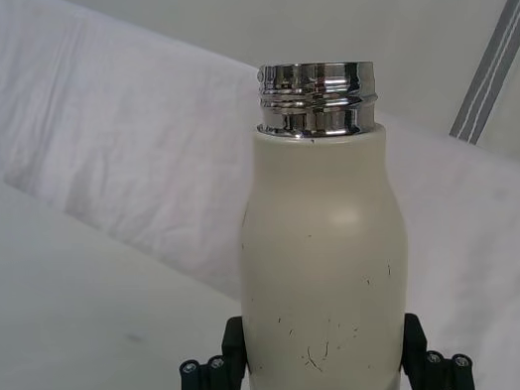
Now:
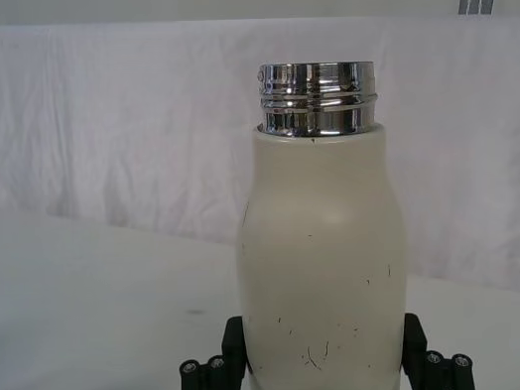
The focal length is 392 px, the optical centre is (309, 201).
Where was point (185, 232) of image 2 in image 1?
[141, 244]
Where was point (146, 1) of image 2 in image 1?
[178, 14]
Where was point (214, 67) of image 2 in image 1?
[226, 104]
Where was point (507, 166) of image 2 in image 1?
[460, 280]
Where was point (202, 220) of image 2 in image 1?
[164, 239]
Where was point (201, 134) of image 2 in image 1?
[192, 158]
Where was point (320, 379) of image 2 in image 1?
moved
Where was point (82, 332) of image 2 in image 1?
[13, 329]
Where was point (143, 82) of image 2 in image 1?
[153, 92]
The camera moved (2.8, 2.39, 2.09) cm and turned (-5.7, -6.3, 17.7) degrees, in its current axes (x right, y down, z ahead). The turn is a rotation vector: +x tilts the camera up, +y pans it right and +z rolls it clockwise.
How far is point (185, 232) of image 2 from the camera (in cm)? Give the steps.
Same point in image 1: (141, 244)
Lens distortion: small
With the camera's turn undone = (141, 244) rotated by (5.7, 6.3, -17.7) degrees = (205, 245)
Shift in x = 205 - 185 = 20 px
Pixels from centre = 205 - 309 = -104 px
Depth = (focal length * move right - pixels from centre * move ahead) / shift = (392 * 2.8 - (-104) * 2.09) / 20 = (1097.6 - (-217.36)) / 20 = 1314.96 / 20 = 65.7 cm
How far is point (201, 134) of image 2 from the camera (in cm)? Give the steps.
Same point in image 1: (192, 158)
Lens distortion: small
With the camera's turn undone = (192, 158) rotated by (5.7, 6.3, -17.7) degrees = (223, 151)
Shift in x = 223 - 201 = 22 px
Pixels from centre = 223 - 309 = -86 px
Depth = (focal length * move right - pixels from centre * move ahead) / shift = (392 * 2.8 - (-86) * 2.09) / 22 = (1097.6 - (-179.74)) / 22 = 1277.34 / 22 = 58.1 cm
